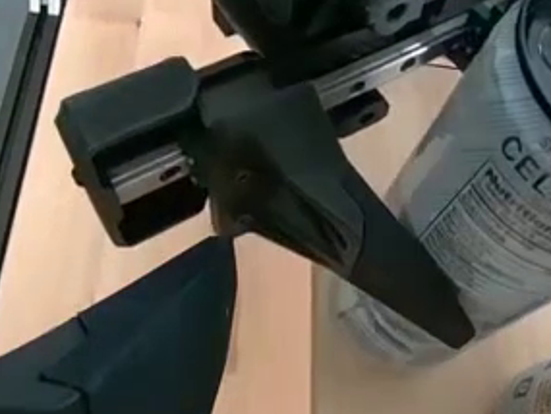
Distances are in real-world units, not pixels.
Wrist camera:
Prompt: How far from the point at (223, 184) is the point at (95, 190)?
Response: 0.032m or so.

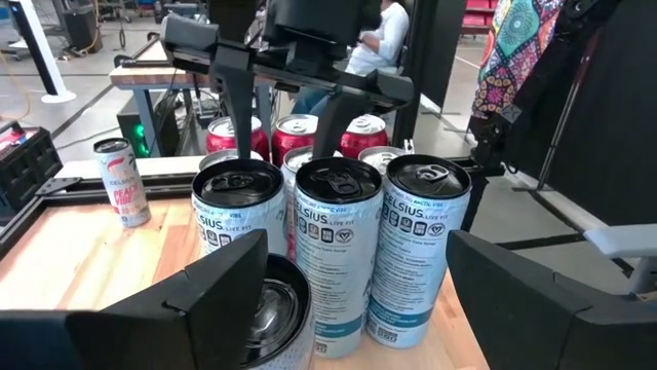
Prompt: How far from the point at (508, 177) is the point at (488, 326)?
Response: 2.751m or so.

